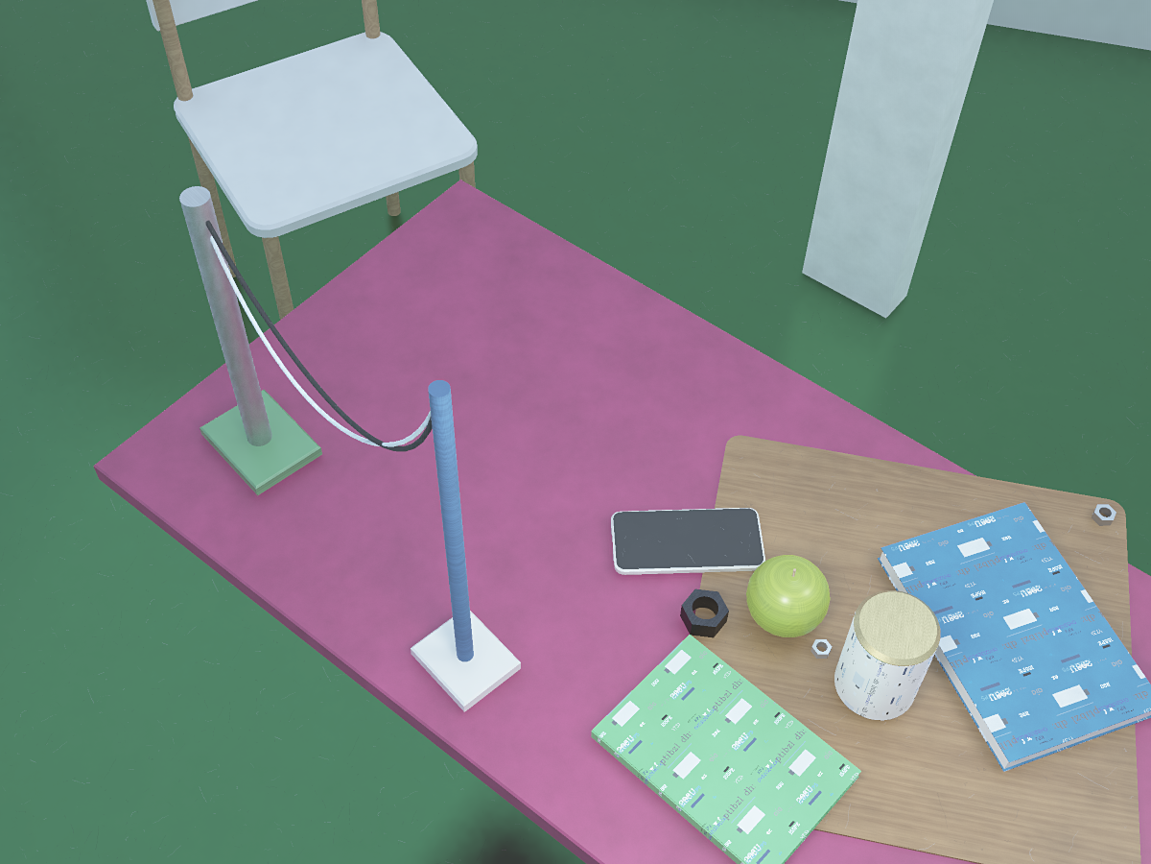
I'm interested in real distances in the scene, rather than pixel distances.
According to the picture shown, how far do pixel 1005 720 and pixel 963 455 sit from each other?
1460 mm

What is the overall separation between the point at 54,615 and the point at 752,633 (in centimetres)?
152.5

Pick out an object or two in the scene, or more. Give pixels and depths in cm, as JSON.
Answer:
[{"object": "can", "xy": [886, 655], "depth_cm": 115.3}]

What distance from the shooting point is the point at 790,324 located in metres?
2.821

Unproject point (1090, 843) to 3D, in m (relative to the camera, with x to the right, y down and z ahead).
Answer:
(0.438, 0.350, 1.169)

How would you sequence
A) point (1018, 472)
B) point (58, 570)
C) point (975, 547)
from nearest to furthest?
point (975, 547) < point (58, 570) < point (1018, 472)

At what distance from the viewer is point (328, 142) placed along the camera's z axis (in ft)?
8.038

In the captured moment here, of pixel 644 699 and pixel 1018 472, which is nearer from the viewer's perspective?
pixel 644 699

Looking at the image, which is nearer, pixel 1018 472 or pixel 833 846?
pixel 833 846

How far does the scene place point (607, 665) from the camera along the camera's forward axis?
127.0cm

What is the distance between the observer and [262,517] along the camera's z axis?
4.479 feet

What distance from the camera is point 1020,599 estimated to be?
1295mm

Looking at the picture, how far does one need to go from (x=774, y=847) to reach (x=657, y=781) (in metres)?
0.112

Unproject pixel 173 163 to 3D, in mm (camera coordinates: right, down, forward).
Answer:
(-907, -605, 3095)

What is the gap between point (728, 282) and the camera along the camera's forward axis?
289.1 cm

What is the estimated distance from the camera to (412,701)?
1.244 m

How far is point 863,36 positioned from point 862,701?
1.548 meters

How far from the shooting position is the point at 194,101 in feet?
8.251
